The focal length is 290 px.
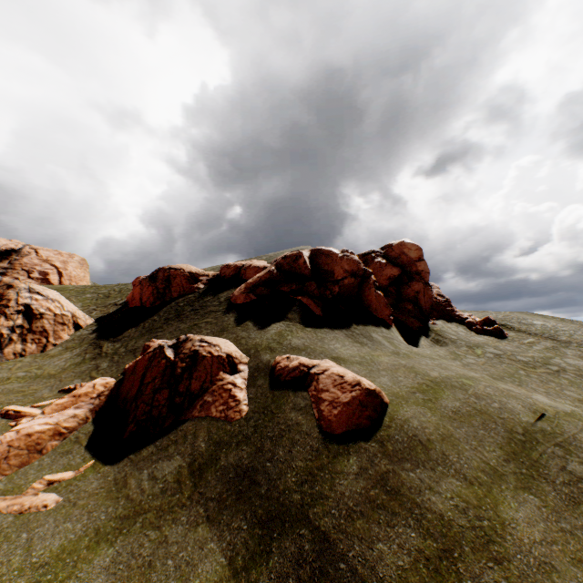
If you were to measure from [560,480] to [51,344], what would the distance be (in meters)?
27.4

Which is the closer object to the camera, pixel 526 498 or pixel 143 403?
pixel 526 498

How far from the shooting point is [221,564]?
7121 millimetres

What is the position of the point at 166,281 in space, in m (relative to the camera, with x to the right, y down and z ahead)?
(-10.57, -0.81, 24.59)

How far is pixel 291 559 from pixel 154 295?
21.6 metres

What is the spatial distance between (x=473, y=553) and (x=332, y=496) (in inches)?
133

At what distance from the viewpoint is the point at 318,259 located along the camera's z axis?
21.9m

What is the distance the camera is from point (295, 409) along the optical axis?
1086 cm

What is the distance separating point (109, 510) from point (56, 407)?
7204mm

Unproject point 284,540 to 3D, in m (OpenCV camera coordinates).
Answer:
(-0.17, 6.19, 7.25)

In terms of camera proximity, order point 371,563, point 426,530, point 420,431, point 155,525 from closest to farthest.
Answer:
point 371,563, point 426,530, point 155,525, point 420,431

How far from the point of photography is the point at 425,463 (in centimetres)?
882

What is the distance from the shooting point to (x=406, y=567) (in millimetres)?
6512

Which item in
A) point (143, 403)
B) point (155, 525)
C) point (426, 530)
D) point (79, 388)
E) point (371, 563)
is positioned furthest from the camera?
point (79, 388)

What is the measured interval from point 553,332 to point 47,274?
78.1 m

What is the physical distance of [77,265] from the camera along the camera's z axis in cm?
5116

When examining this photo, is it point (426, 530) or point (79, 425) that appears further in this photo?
point (79, 425)

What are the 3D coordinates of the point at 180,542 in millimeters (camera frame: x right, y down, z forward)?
(-2904, 6585, 7648)

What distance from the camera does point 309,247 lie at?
89.1ft

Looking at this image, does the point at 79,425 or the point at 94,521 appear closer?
the point at 94,521

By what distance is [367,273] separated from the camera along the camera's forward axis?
71.1 feet

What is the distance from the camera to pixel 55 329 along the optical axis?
2064 cm

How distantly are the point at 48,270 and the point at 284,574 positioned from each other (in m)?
56.8
